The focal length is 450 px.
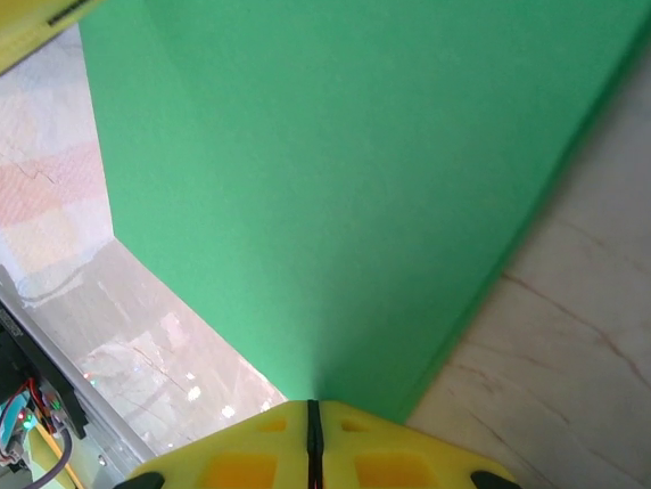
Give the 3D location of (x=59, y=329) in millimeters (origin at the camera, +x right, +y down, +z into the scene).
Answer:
(-157, 50, 256)

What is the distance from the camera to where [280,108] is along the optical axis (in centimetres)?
6.4

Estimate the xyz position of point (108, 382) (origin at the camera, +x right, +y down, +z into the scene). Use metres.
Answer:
(-0.115, 0.073, 0.229)

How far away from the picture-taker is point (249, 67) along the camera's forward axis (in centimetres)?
6.4

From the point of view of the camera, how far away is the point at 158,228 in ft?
0.347

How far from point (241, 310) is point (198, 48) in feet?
0.172

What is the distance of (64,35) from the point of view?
96 millimetres

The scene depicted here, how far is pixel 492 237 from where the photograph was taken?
0.167ft

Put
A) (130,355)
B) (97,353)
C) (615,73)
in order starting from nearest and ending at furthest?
(615,73)
(130,355)
(97,353)

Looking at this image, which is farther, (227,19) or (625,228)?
(227,19)

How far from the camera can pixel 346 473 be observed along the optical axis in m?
0.062

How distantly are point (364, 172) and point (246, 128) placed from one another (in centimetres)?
2.3

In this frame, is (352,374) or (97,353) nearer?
(352,374)

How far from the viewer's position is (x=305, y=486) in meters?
0.060

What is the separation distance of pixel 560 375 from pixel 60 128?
0.130 m

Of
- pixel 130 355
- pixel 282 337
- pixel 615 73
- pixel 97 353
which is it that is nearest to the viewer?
pixel 615 73

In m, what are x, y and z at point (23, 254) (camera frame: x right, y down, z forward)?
(-0.162, 0.005, 0.232)

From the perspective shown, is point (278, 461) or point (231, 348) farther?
point (231, 348)

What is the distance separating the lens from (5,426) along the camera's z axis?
0.372 m

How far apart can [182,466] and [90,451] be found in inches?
16.32

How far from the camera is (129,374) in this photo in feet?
0.627

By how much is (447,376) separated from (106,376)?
8.40 inches

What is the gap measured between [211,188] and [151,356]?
9.8cm
